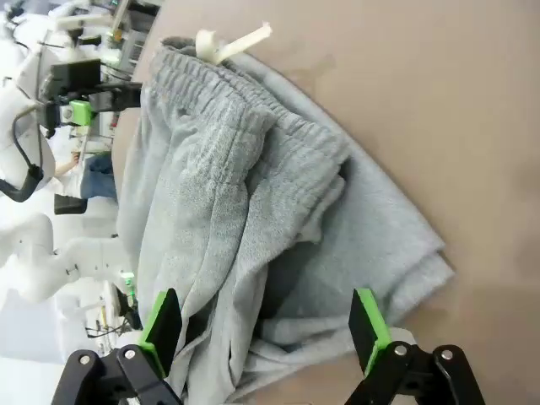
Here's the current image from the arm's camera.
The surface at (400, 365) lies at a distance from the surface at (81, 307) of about 122.8 cm.
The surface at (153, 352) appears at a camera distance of 9.7 cm.
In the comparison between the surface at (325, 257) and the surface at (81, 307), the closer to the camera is the surface at (325, 257).
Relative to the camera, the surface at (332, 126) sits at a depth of 18.1 cm.
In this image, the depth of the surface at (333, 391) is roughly 17.4 cm.
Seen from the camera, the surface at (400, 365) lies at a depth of 8.2 cm.
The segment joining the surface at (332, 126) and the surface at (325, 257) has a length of 8.0 cm.
